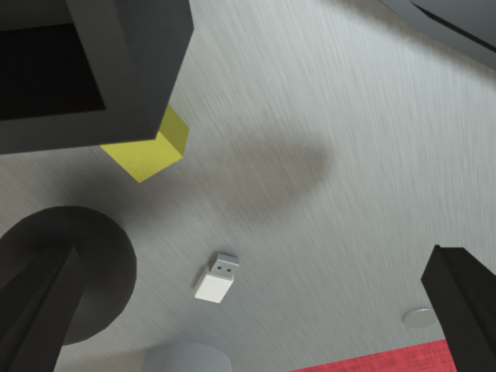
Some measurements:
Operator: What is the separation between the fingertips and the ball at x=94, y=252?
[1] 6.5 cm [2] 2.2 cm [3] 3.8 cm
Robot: [1]
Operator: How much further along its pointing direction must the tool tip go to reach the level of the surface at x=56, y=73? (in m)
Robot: 0.006 m
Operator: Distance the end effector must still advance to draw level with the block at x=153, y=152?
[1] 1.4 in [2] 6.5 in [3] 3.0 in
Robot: [1]
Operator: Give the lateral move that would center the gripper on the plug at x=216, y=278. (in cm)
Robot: 1.8 cm to the left
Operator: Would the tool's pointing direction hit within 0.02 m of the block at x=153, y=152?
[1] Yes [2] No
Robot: [2]
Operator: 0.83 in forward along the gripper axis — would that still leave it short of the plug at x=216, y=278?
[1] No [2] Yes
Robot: [2]
